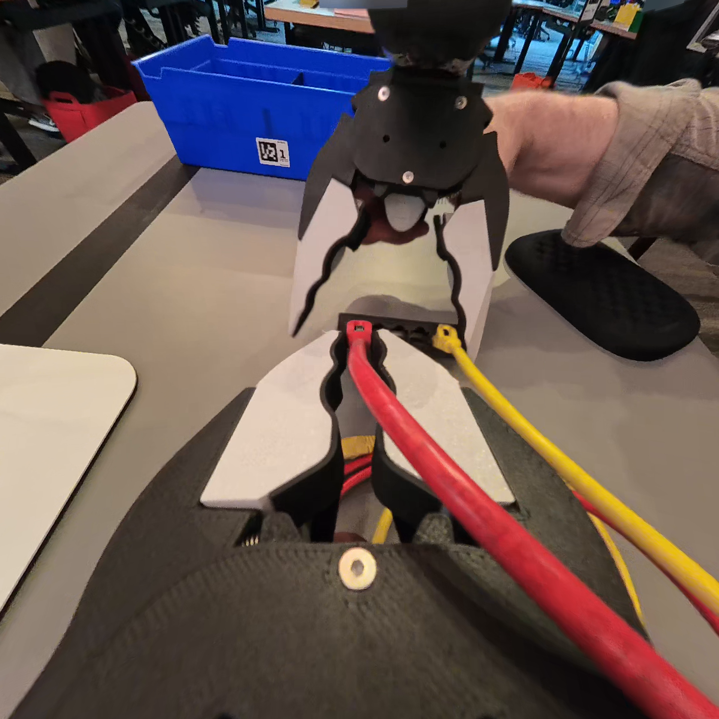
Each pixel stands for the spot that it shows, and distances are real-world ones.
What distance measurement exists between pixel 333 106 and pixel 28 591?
0.458m

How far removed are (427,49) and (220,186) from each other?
369 mm

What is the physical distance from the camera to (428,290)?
305mm

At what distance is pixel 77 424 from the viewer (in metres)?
0.190

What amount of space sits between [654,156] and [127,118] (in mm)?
703

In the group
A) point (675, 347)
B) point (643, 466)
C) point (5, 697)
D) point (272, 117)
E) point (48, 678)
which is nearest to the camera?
point (48, 678)

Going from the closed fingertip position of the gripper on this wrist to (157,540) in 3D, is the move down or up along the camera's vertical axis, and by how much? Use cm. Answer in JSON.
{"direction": "down", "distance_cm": 4.4}

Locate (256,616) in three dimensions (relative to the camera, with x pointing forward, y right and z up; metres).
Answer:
(0.044, -0.015, -0.037)

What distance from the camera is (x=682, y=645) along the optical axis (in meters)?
0.154

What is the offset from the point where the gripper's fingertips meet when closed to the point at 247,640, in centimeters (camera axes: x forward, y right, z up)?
(-10.1, -1.6, -4.9)

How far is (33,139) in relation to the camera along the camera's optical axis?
199.0 cm

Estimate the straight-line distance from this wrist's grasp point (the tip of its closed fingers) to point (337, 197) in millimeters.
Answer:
94

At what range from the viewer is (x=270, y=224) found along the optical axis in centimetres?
34.9

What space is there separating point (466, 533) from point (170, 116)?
51.4cm

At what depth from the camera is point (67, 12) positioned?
151.9cm

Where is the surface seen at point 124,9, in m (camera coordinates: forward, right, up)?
(1.993, -1.553, 2.315)

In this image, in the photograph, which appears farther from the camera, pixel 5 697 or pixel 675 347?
pixel 675 347

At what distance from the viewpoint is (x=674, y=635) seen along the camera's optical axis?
0.156 m

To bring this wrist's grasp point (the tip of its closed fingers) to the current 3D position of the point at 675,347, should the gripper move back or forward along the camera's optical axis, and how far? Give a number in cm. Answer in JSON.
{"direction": "forward", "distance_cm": 12.6}

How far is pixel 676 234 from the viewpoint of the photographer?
0.273 meters

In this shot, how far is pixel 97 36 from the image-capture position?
202.7cm

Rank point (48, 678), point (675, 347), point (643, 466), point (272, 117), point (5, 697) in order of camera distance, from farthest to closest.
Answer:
point (272, 117) → point (675, 347) → point (643, 466) → point (5, 697) → point (48, 678)

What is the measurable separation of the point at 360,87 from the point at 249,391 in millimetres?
585

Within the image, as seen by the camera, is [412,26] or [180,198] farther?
[180,198]

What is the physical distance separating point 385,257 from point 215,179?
26.5cm

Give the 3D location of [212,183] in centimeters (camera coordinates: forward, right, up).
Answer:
(39.5, -19.2, 23.1)
